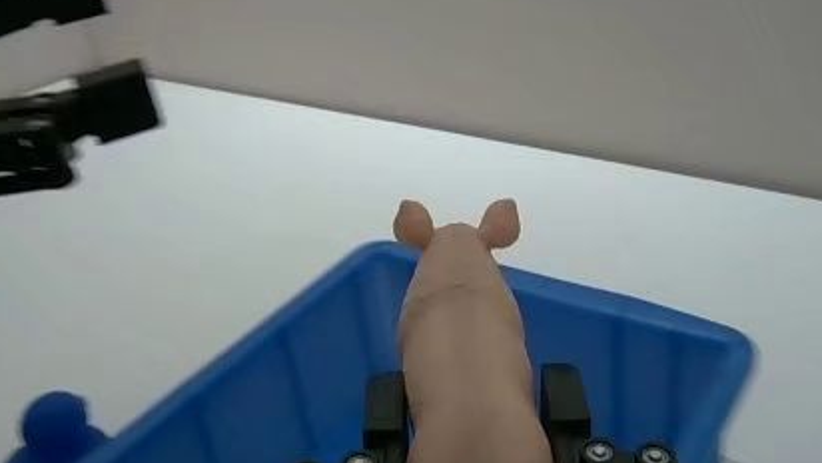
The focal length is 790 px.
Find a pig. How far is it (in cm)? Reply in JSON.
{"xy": [459, 316], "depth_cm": 16.2}
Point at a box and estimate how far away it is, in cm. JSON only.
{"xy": [198, 436], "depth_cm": 29.2}
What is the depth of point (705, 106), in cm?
53.2
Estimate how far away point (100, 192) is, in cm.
61.2
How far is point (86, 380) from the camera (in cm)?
42.6
